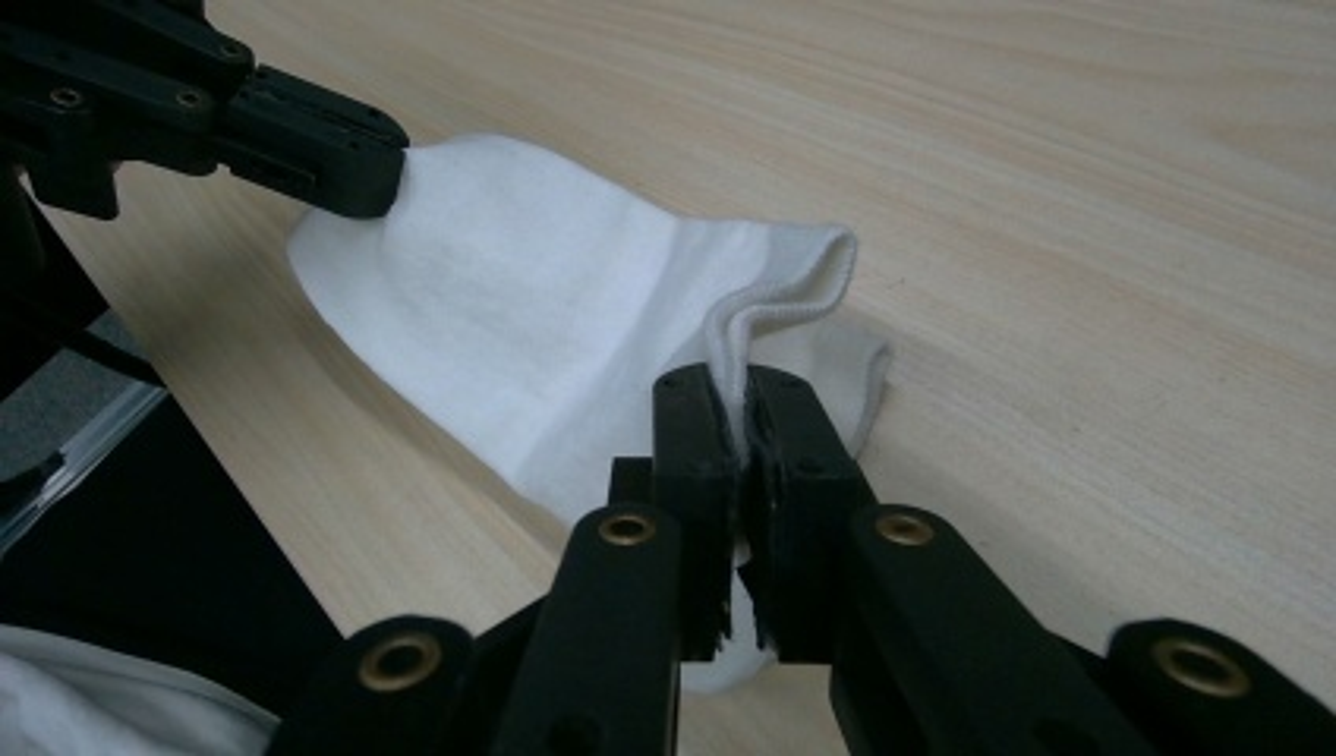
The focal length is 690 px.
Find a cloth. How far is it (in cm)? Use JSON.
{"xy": [530, 291], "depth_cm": 16.9}
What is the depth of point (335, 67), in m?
0.307
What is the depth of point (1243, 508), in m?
0.136
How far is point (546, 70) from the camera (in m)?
0.263
